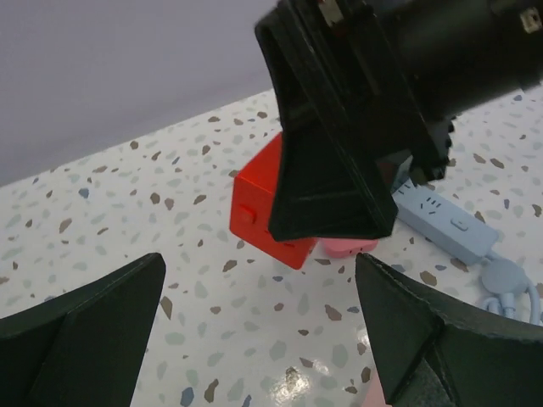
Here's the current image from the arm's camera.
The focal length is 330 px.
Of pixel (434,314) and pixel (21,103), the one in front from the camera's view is pixel (434,314).
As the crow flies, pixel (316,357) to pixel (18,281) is 13.5 in.
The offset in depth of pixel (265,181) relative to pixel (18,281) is -7.1 in.
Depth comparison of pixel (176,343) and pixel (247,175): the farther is pixel (176,343).
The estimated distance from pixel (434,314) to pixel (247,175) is 5.4 in.
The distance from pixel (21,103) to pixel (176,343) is 15.0 in.
